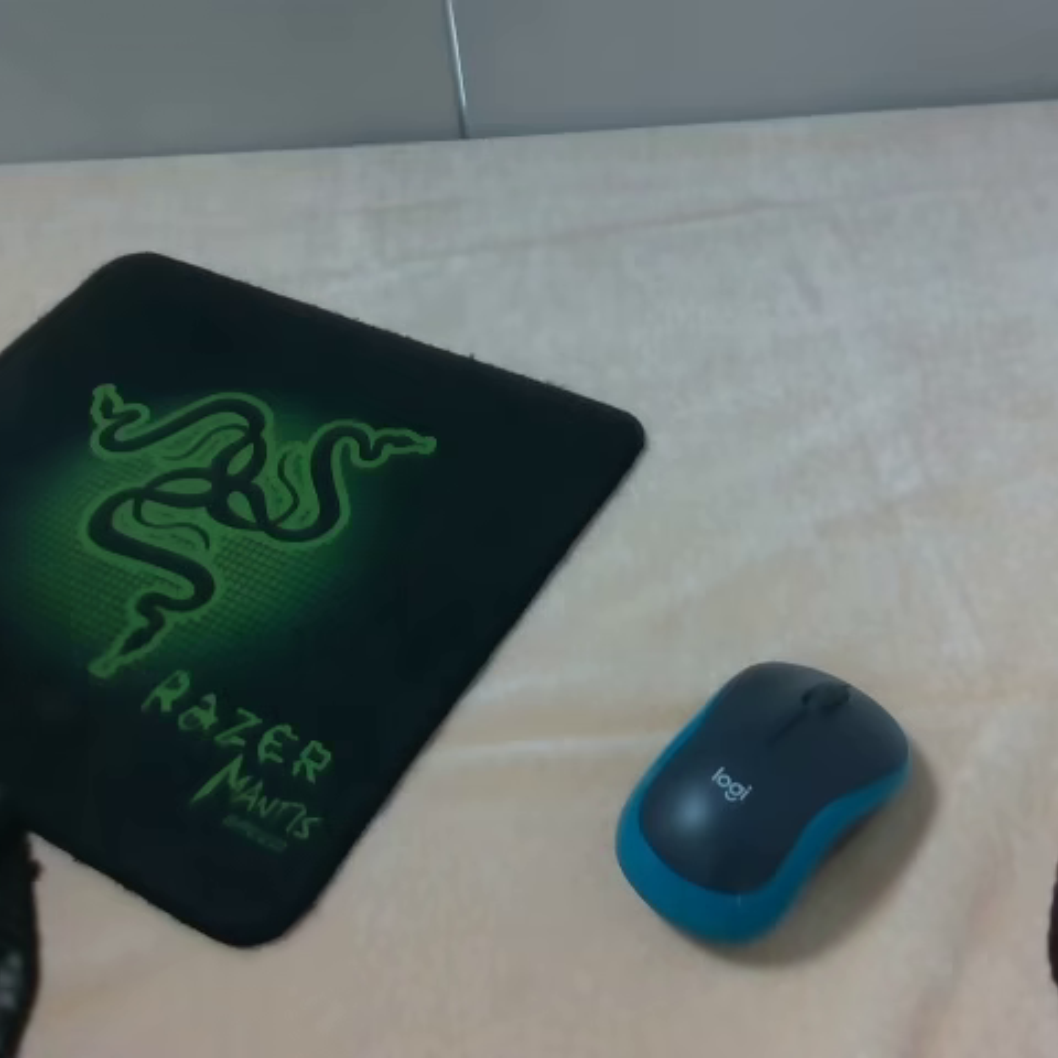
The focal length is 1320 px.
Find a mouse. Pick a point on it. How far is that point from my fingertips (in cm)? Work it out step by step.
Where the fingertips would meet: at (542, 876), depth ≈ 12.0 cm
Mouse: at (790, 759), depth ≈ 37.5 cm
Ahead = object depth − fingertip depth = 37.5 − 12.0 = 25.5 cm
Right of the fingertips ≈ 8.0 cm
Down from the fingertips ≈ 3.2 cm
Distance = √(ahead² + right² + down²) = √(25.5² + 8.0² + 3.2²) = 26.9 cm
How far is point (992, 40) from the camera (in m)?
0.634
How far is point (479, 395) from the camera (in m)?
0.546
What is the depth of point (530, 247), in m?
0.615
